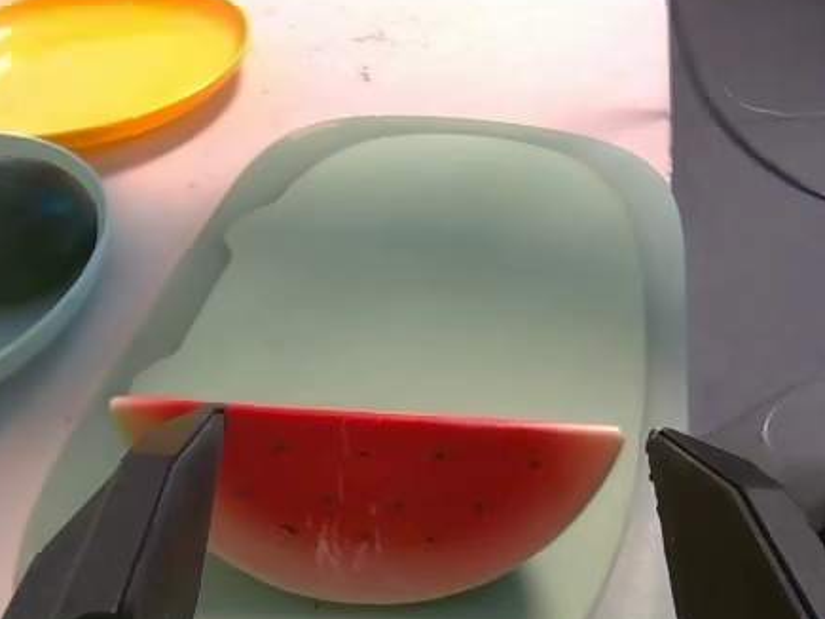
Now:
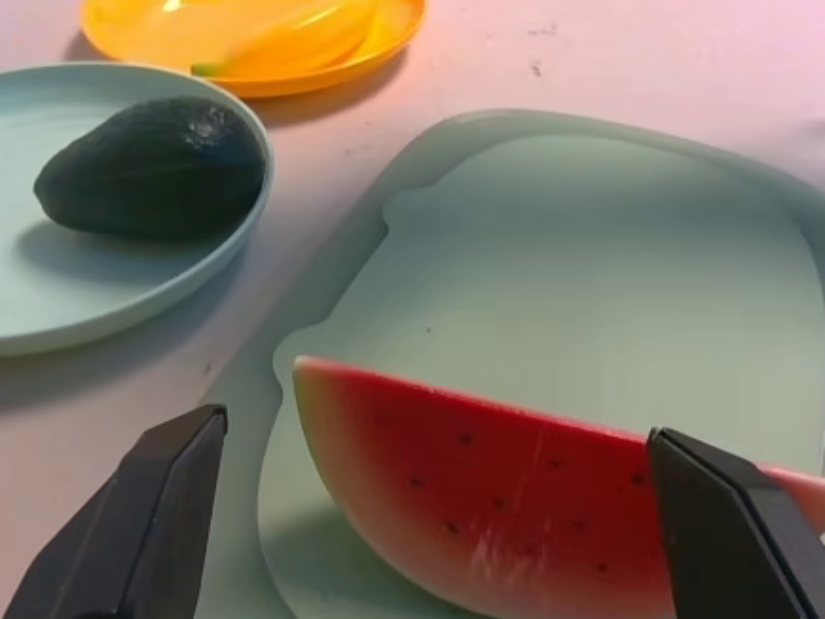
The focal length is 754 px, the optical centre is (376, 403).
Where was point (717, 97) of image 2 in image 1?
[534, 78]
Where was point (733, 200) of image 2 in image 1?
[553, 173]
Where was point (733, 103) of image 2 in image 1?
[548, 81]
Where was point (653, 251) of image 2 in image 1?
[482, 234]
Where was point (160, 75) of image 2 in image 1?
out of view
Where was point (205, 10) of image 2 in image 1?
[33, 66]
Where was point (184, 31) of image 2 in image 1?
[14, 90]
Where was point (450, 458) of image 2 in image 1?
[269, 466]
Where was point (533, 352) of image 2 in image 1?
[376, 348]
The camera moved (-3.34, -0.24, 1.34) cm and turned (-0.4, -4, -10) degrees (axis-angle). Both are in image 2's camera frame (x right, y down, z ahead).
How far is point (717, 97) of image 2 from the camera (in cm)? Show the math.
Match in image 1: (534, 78)
Lens distortion: small
With the camera's turn undone = (534, 78) rotated by (0.4, 4, 10) degrees = (646, 103)
Parallax in x = 646 - 717 = -71 px
Pixels from centre = 646 - 376 = 270 px
Depth = (focal length * move right - pixels from centre * move ahead) / parallax = (754 * (-3.34) - 270 * 1.34) / (-71) = (-2518.36 - 361.8) / (-71) = -2880.16 / (-71) = 40.6 cm
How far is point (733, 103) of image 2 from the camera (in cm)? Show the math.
Match in image 1: (548, 81)
Lens distortion: small
With the camera's turn undone = (548, 81) rotated by (0.4, 4, 10) degrees = (660, 108)
Parallax in x = 660 - 733 = -73 px
Pixels from centre = 660 - 376 = 284 px
Depth = (focal length * move right - pixels from centre * move ahead) / parallax = (754 * (-3.34) - 284 * 1.34) / (-73) = (-2518.36 - 380.56) / (-73) = -2898.92 / (-73) = 39.7 cm
